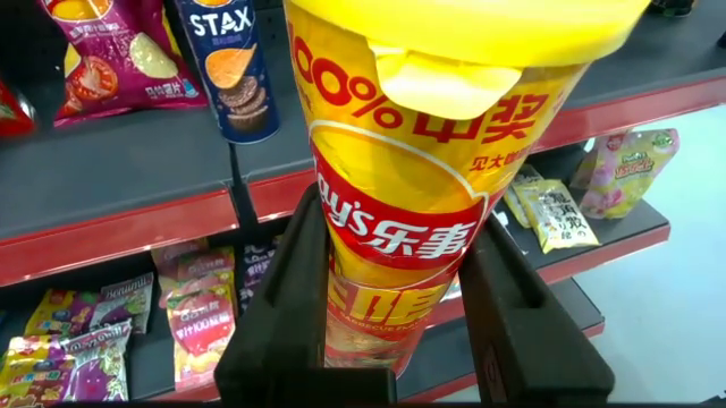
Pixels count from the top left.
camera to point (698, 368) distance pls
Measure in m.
1.152

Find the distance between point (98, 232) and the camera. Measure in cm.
33.1

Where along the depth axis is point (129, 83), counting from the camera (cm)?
41.2

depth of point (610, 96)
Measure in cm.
43.3

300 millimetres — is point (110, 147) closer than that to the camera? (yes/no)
no

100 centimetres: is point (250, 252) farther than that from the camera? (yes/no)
no

